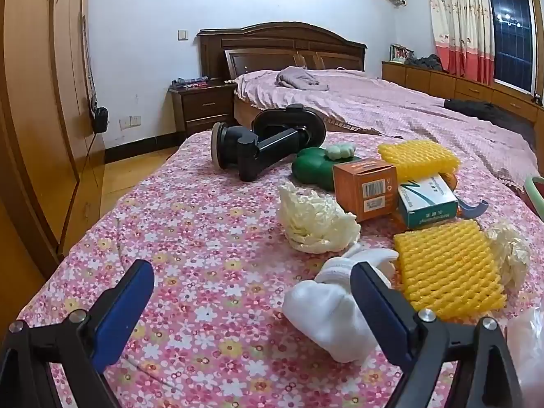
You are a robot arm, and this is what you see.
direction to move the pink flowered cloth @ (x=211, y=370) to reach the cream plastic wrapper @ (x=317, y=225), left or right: right
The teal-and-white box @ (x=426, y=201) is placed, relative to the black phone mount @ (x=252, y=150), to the right in this shot.
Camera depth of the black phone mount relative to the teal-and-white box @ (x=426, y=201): farther.
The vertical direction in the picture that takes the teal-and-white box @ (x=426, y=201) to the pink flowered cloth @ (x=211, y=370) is down.
